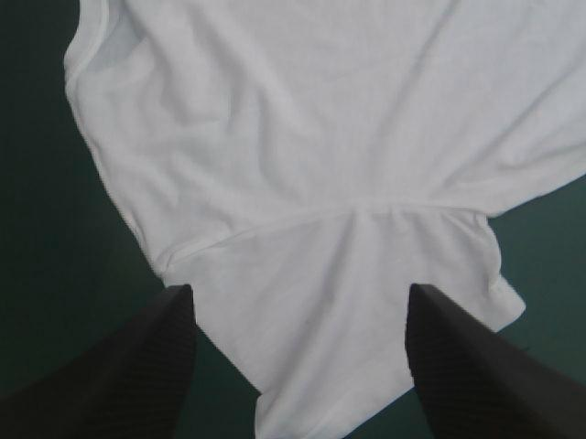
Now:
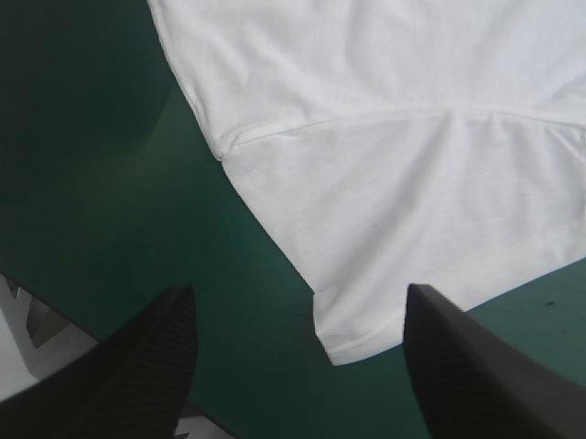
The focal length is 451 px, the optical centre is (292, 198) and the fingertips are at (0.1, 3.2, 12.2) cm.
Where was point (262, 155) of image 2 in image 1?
[197, 268]
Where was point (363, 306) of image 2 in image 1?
[300, 406]
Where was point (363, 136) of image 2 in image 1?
[283, 240]
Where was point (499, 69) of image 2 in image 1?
[392, 166]
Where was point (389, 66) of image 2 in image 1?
[297, 174]
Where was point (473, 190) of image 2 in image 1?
[389, 277]
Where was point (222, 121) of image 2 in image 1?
[158, 242]
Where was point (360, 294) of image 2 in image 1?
[295, 395]
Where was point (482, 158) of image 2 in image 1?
[391, 247]
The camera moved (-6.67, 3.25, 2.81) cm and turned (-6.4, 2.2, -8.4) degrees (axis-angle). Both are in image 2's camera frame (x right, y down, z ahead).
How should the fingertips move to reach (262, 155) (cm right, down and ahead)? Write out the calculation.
Match in image 1: (197, 268)
Lens distortion: small
Without the rotation = (197, 268) rotated by (6.4, -2.2, 8.4) degrees = (174, 202)
Disparity in x = 174 - 262 = -88 px
Pixels from centre = 174 - 292 = -118 px
Depth = (focal length * move right - pixels from centre * move ahead) / disparity = (451 * (-6.67) - (-118) * 2.81) / (-88) = (-3008.17 - (-331.58)) / (-88) = -2676.59 / (-88) = 30.4 cm
Right of the camera = (x - centre x) * depth / focal length = (262 - 292) * 30.4 / 451 = -2.0 cm
Down from the camera = (y - centre y) * depth / focal length = (155 - 198) * 30.4 / 451 = -2.9 cm
From the fingertips = (right, down, depth) - fingertips = (-2.0, -2.9, 30.4) - (0.1, 3.2, 12.2) = (-2.1, -6.1, 18.2) cm
If I closed now, would that point be between the fingertips? no
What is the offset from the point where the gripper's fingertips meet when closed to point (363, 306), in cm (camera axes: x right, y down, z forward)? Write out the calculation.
Match in image 1: (300, 406)
Lens distortion: small
Without the rotation = (300, 406) rotated by (6.4, -2.2, 8.4) degrees = (257, 346)
Disparity in x = 257 - 363 = -106 px
Pixels from centre = 257 - 292 = -35 px
Depth = (focal length * move right - pixels from centre * move ahead) / disparity = (451 * (-6.67) - (-35) * 2.81) / (-106) = (-3008.17 - (-98.35)) / (-106) = -2909.82 / (-106) = 27.5 cm
Right of the camera = (x - centre x) * depth / focal length = (363 - 292) * 27.5 / 451 = 4.3 cm
Down from the camera = (y - centre y) * depth / focal length = (306 - 198) * 27.5 / 451 = 6.6 cm
From the fingertips = (right, down, depth) - fingertips = (4.3, 6.6, 27.5) - (0.1, 3.2, 12.2) = (4.2, 3.4, 15.3) cm
If I closed now, would that point be between the fingertips? no
